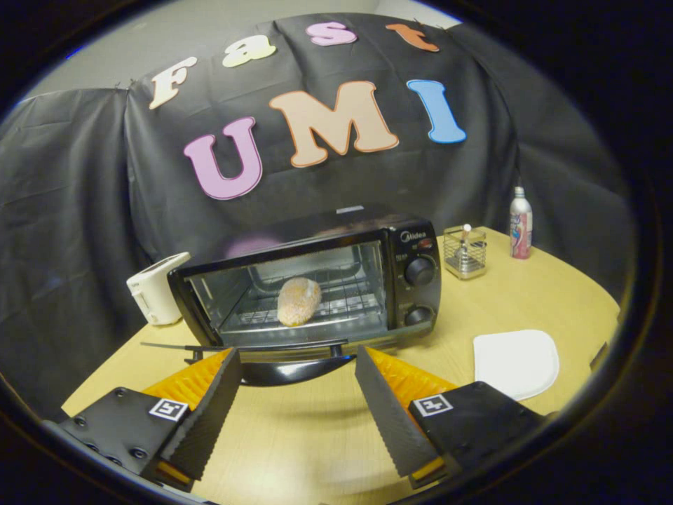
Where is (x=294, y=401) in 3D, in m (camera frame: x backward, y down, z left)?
(-0.219, 0.207, 0.043)

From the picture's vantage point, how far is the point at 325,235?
0.245 metres

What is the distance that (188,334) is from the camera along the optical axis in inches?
15.26

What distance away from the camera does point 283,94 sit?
57.2cm

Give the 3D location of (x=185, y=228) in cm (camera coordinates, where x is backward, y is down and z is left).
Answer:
(-74.4, -11.5, 57.6)

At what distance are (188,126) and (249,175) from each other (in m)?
0.377

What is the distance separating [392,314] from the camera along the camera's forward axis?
27.1 centimetres

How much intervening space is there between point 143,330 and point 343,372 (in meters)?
0.533

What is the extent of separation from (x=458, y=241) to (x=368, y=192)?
36.3 cm

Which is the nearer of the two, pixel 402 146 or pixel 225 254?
pixel 225 254

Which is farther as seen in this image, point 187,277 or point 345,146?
point 345,146

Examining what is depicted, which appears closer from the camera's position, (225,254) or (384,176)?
(225,254)

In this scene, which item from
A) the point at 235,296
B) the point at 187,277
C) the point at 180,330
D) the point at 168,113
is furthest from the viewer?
the point at 168,113

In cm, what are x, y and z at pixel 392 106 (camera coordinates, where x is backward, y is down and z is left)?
(-59.1, -54.3, -20.8)

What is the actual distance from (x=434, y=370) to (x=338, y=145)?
688 mm

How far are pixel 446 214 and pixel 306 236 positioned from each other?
0.639 meters

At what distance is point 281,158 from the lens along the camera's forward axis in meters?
0.656

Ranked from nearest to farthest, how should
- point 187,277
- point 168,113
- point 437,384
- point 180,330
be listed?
1. point 437,384
2. point 187,277
3. point 180,330
4. point 168,113

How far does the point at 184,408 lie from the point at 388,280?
0.769 feet

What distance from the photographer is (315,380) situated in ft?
0.837

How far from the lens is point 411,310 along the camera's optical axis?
264 millimetres

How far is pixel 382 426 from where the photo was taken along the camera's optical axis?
0.245 ft

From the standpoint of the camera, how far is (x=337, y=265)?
478 mm
